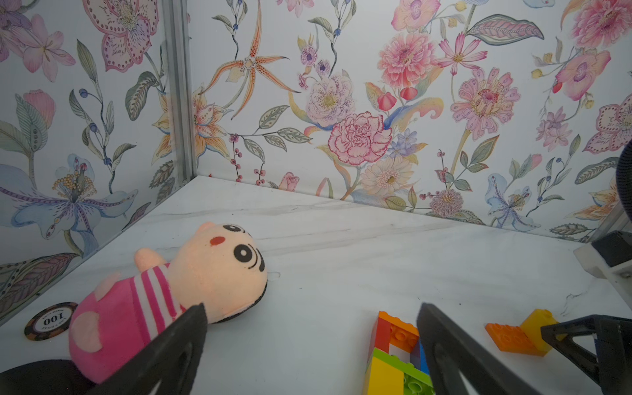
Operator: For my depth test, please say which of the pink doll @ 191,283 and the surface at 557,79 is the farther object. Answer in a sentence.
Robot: Comparing the pink doll @ 191,283 with the surface at 557,79, the object at greater depth is the surface at 557,79.
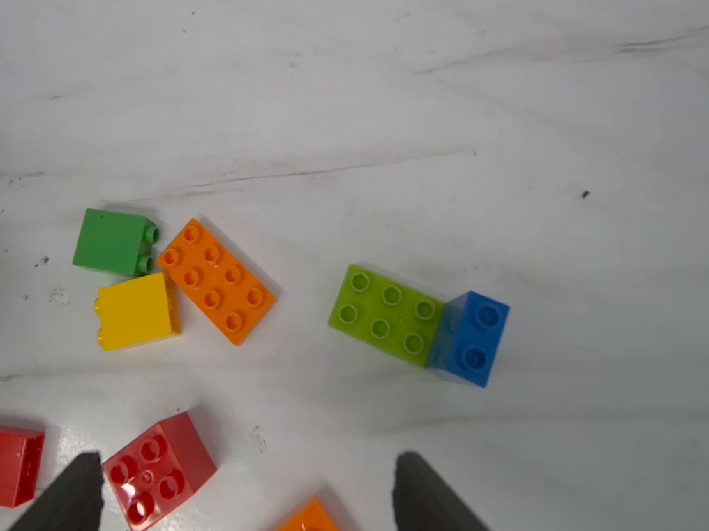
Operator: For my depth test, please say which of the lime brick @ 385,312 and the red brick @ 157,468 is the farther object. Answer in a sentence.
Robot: Comparing the lime brick @ 385,312 with the red brick @ 157,468, the object at greater depth is the lime brick.
